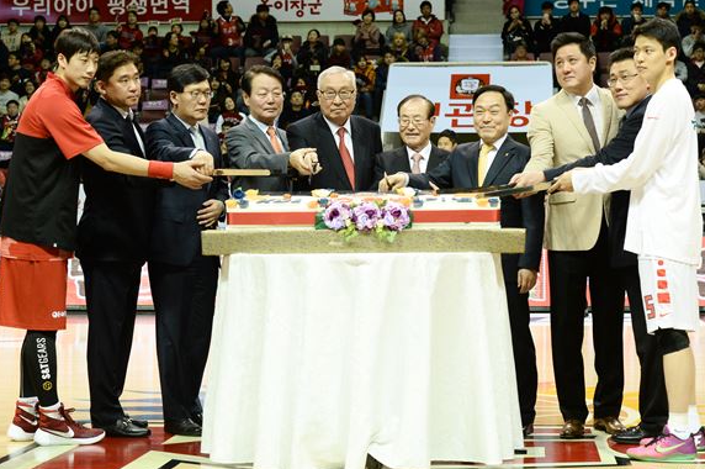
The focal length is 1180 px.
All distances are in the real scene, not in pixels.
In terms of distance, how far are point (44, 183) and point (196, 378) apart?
128 centimetres

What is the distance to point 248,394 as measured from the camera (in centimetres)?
497

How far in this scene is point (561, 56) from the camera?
5.85 meters

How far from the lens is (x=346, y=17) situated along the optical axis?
19.8 metres

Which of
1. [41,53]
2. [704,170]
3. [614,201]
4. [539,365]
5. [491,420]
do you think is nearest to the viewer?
[491,420]

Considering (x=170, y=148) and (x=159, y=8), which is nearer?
(x=170, y=148)

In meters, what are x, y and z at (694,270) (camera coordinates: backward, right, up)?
(-5.19, 1.50, -0.16)

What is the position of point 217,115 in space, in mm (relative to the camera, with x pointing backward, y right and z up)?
(-16965, -1941, 1711)

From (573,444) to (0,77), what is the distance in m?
14.9

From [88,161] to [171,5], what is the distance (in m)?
15.1

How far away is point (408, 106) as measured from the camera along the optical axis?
612 centimetres

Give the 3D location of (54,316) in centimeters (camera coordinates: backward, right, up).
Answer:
(-564, -142, -39)

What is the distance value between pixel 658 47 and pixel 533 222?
1.08 m

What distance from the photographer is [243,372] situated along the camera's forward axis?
497cm

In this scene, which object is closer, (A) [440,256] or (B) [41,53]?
(A) [440,256]

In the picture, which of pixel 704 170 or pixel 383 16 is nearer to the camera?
pixel 704 170

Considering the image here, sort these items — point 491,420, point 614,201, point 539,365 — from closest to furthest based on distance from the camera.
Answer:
point 491,420, point 614,201, point 539,365

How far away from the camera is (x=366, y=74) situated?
1732 cm

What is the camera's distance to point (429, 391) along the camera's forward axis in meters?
4.84

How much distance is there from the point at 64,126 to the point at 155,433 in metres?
1.59

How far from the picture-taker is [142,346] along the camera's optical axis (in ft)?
32.2

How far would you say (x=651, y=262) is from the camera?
203 inches

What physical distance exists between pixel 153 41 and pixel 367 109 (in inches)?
163
